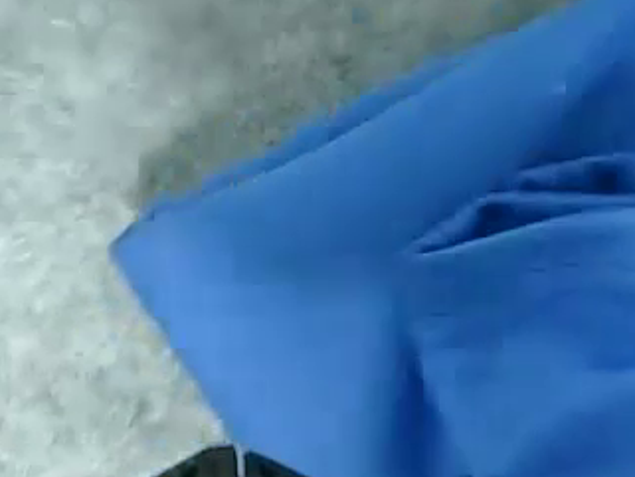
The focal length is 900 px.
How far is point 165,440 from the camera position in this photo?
0.574 feet

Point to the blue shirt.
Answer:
[612, 295]

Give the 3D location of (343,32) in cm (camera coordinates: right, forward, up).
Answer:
(0.4, 14.0, 3.1)

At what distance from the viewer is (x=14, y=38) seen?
0.139 meters

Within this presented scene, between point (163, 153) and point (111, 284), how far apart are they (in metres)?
0.028

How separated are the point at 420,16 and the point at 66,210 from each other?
0.215 feet

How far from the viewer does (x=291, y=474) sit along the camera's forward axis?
0.122 meters

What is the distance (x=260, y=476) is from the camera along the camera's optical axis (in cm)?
12.3

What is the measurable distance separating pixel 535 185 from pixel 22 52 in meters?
0.084

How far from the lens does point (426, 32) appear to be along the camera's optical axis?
0.142 m

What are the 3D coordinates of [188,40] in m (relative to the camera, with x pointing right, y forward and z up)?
(-0.020, 0.139, 0.030)

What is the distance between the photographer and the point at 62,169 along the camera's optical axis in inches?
5.82

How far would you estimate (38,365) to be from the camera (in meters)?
0.167

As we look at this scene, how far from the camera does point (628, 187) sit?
0.493 ft
